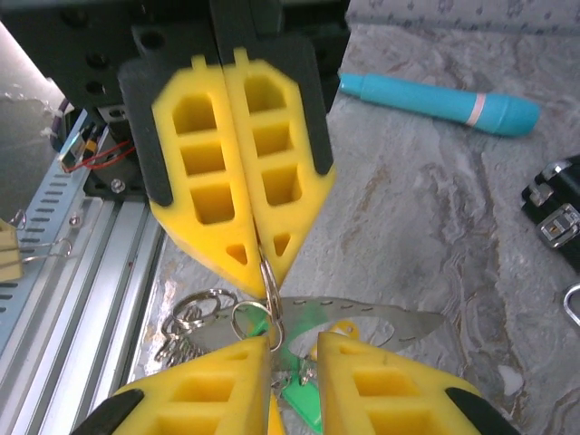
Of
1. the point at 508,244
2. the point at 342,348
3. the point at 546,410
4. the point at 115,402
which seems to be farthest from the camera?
the point at 508,244

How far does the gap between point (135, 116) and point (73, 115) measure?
0.404 metres

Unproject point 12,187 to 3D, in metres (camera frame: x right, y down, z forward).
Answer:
(-0.281, -0.031, 0.353)

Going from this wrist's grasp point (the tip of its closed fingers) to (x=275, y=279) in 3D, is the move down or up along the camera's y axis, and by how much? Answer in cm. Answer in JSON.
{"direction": "up", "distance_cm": 1.9}

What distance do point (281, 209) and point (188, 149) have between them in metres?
0.029

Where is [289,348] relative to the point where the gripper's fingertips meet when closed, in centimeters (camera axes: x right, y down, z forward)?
(-0.2, 6.7, 18.3)

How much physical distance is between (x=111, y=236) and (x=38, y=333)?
0.316 ft

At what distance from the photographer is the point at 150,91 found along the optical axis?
3.52 inches

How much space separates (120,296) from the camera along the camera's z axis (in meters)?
0.297

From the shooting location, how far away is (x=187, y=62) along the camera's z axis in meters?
0.096

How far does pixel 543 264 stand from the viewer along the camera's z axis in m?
0.331

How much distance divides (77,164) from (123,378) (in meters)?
0.223

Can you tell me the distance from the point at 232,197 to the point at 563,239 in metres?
0.346

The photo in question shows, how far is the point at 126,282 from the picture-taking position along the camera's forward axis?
305mm

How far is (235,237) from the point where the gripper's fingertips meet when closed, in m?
0.034

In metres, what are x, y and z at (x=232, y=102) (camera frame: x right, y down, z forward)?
(-0.016, -0.031, 0.094)

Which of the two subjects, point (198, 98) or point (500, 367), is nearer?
point (198, 98)

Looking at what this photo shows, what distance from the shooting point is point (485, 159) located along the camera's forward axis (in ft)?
1.330

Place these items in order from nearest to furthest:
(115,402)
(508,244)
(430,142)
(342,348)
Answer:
(115,402) < (342,348) < (508,244) < (430,142)

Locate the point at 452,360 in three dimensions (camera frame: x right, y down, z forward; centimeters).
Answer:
(12.8, 11.3, 27.9)

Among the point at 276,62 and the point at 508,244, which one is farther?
the point at 508,244

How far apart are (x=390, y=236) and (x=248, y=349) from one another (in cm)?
28.0

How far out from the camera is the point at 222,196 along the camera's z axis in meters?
0.097

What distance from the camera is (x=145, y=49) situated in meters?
0.095

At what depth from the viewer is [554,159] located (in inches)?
16.17

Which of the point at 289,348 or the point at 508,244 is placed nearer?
the point at 289,348

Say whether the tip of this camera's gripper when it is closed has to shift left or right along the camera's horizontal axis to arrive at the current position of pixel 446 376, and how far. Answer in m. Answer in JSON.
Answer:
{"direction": "right", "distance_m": 0.029}
